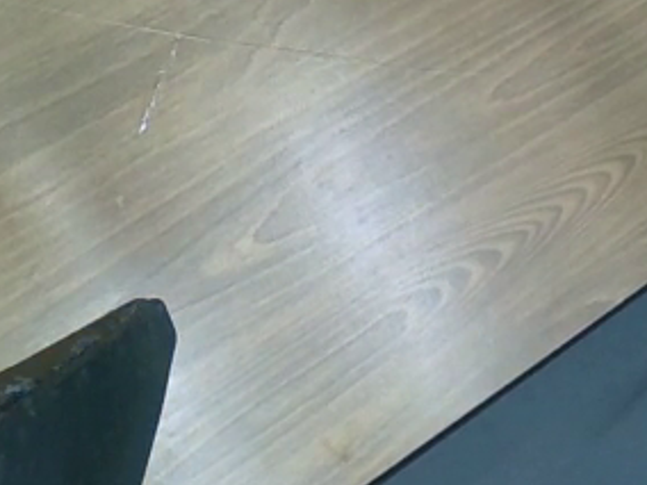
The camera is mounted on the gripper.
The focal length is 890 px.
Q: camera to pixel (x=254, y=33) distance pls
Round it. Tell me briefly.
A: 43 centimeters.
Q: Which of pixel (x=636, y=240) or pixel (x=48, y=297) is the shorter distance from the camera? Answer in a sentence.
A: I'd say pixel (x=48, y=297).
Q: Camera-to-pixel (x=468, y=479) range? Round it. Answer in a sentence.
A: I'd say 48 centimeters.
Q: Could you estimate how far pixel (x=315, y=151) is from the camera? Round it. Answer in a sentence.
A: The depth is 45 centimeters.
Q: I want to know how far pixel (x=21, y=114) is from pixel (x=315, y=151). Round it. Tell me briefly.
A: Looks like 14 centimeters.
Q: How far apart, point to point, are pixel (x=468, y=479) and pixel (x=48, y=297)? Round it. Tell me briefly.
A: 24 centimeters
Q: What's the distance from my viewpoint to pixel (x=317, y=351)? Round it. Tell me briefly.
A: Around 45 centimeters.
